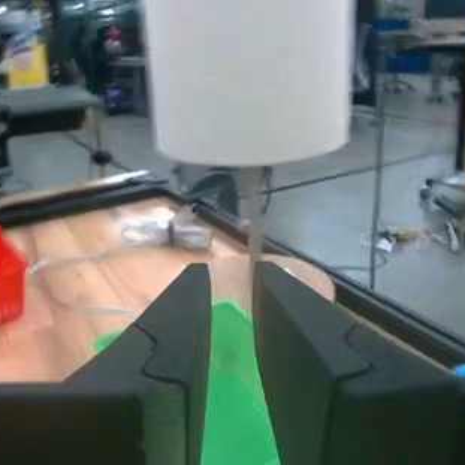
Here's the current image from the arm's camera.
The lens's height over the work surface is 27 cm.
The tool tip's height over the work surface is 21 cm.
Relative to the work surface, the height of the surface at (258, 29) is 26 cm.
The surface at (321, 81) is 23 cm above the work surface.
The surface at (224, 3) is 28 cm above the work surface.
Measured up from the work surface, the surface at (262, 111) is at 21 cm.
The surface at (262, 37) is 26 cm above the work surface.
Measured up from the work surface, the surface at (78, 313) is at 0 cm.
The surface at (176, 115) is 21 cm above the work surface.
